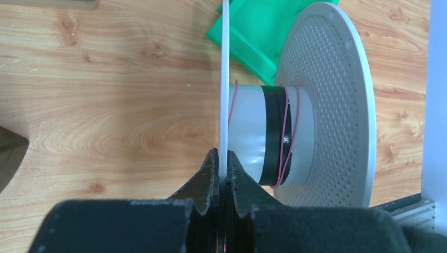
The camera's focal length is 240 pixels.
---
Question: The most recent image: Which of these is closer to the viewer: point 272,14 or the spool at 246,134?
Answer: The spool at 246,134.

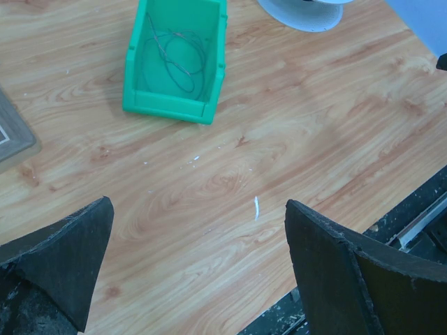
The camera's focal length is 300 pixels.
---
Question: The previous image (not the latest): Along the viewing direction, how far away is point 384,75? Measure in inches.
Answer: 21 in.

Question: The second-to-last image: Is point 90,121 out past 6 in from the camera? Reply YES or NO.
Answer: YES.

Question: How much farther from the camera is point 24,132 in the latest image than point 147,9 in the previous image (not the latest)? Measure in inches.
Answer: 2 in.

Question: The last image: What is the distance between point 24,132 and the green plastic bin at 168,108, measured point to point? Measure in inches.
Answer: 7 in.

